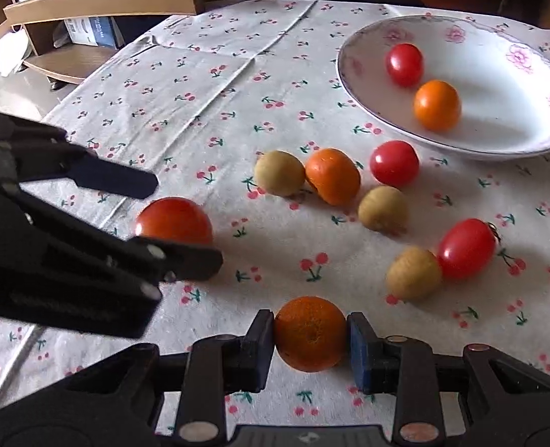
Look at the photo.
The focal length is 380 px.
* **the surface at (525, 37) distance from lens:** 27 centimeters
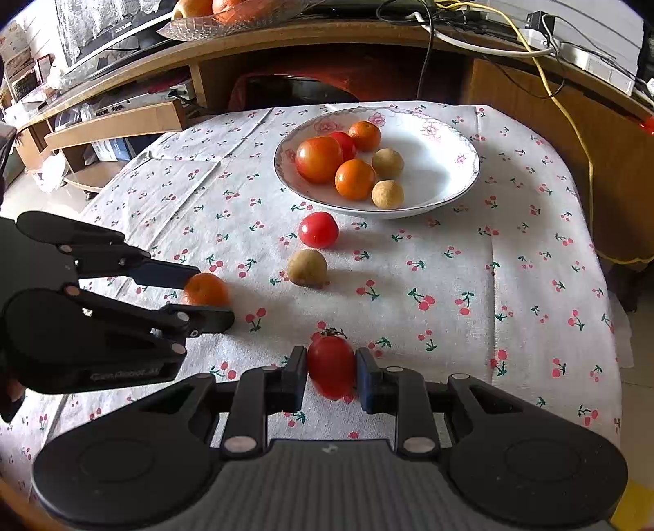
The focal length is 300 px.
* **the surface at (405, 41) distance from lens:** 27 centimeters
